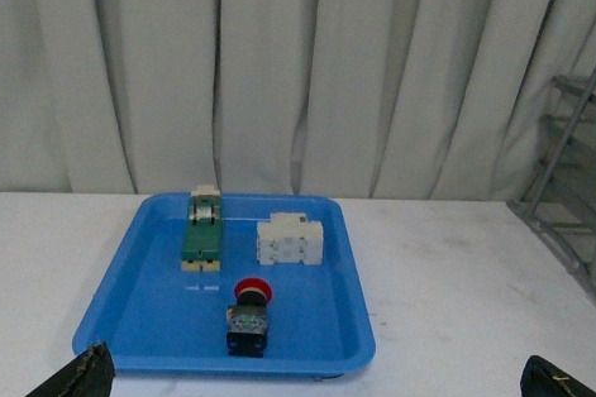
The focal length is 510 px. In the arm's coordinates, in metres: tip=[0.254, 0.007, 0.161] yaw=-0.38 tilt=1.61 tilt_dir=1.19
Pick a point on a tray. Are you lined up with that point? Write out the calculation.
Tray: at (163, 315)
Spot straight below the gripper: below the picture
Gap right in the picture ~ -0.104 m
Gap up in the picture ~ 0.347 m
Picture right, in the arm's axes = (cos(yaw), sin(yaw)) = (cos(-0.38), sin(-0.38)) = (0.929, -0.371)
Picture up, in the arm's axes = (-sin(yaw), cos(yaw)) = (0.371, 0.929)
Move = gap right * picture right + gap up * picture up = -0.104 * (0.929, -0.371) + 0.347 * (0.371, 0.929) = (0.032, 0.361) m
Goal = tip + move = (0.254, 0.007) + (0.032, 0.361) = (0.286, 0.368) m
Distance to move = sqrt(0.032**2 + 0.361**2) = 0.362 m
Lined up (within 0.02 m)? 0.362 >= 0.02, so no
